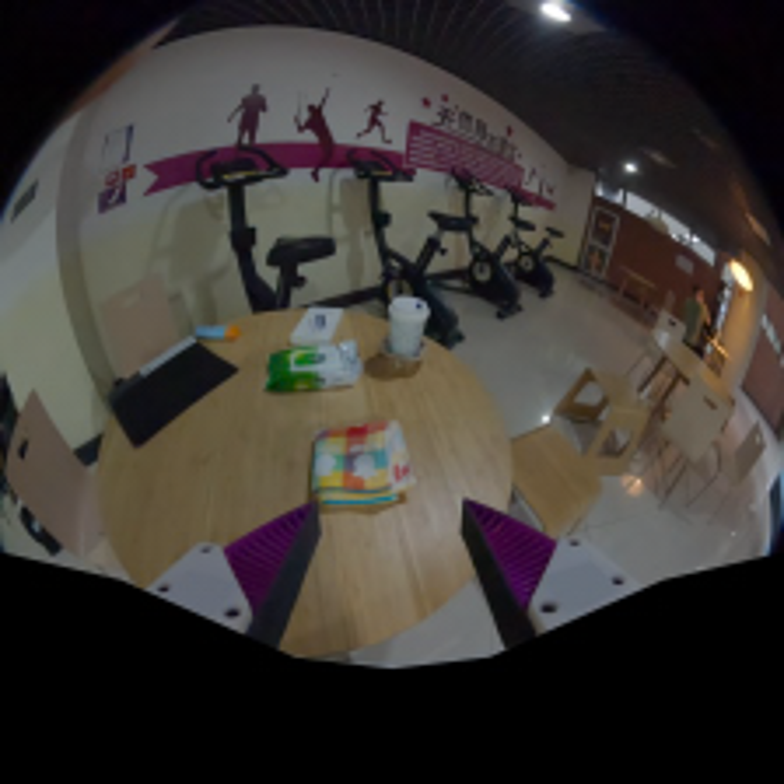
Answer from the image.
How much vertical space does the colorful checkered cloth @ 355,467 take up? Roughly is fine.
0.06 meters
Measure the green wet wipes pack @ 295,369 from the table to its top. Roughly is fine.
0.04 meters
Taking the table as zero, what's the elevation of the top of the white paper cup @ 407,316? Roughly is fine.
0.15 meters
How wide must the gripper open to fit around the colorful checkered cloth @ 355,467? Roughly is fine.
0.14 meters
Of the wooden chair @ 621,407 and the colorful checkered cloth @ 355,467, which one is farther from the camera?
the wooden chair
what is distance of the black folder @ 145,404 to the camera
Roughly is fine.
0.52 meters
